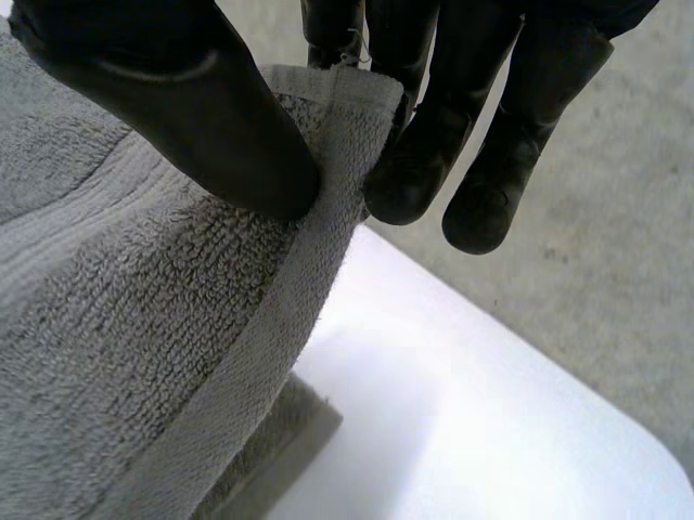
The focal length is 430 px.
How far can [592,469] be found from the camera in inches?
13.85

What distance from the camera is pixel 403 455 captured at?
257 mm

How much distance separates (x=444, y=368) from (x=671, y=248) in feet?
0.979

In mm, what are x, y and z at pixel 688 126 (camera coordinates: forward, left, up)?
(431, -351, 133)

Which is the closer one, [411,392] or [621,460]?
[411,392]

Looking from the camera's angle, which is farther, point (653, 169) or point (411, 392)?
point (653, 169)

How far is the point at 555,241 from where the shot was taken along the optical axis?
0.505 metres

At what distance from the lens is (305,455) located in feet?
0.734

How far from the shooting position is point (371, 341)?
350 mm

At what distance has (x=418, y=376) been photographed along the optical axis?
339 millimetres

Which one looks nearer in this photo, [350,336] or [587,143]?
[350,336]

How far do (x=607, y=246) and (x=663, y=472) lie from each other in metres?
0.234

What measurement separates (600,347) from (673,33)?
0.342m

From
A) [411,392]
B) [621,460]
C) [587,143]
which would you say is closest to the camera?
[411,392]

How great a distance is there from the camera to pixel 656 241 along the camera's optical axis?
0.459m

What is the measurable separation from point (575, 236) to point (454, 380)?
25.4 cm

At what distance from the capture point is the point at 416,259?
23.02 inches

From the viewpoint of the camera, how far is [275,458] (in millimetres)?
214

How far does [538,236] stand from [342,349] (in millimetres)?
318

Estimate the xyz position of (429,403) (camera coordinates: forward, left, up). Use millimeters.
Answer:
(316, -64, -109)

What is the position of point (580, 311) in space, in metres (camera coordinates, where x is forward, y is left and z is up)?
(0.505, -0.282, -0.066)

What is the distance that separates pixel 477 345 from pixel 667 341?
220 mm

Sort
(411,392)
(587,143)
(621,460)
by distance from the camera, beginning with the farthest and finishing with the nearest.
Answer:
(587,143)
(621,460)
(411,392)
